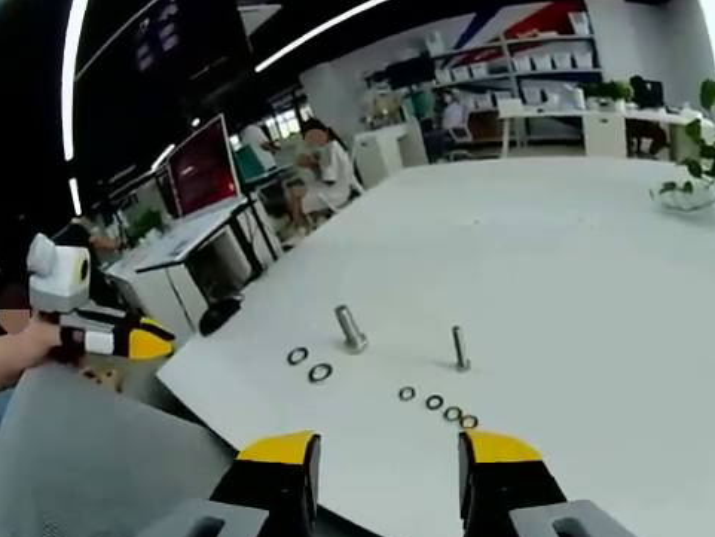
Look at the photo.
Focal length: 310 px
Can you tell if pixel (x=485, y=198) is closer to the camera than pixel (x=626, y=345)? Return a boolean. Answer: False
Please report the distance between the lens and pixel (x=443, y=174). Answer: Roughly 1.052 metres.
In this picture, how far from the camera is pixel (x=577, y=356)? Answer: Roughly 0.274 metres.
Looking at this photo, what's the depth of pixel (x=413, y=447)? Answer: Roughly 0.262 metres.
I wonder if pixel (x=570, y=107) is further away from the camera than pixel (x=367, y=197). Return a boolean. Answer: True
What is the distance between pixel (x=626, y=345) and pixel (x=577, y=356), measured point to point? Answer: Roughly 0.068 metres.
